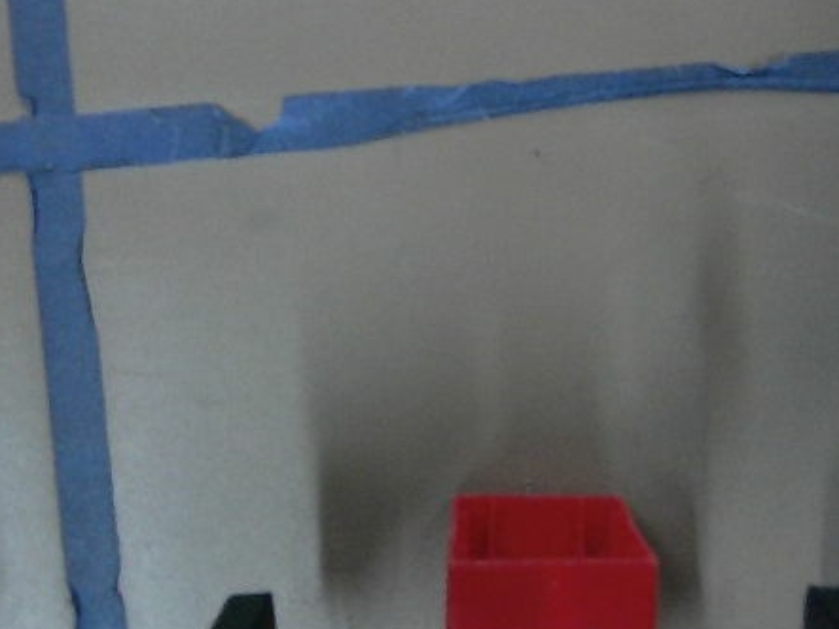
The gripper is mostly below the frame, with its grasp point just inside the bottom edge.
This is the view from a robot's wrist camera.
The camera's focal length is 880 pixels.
Q1. the red block at (552, 616) less than 6 cm from the end effector fingertips
A1. yes

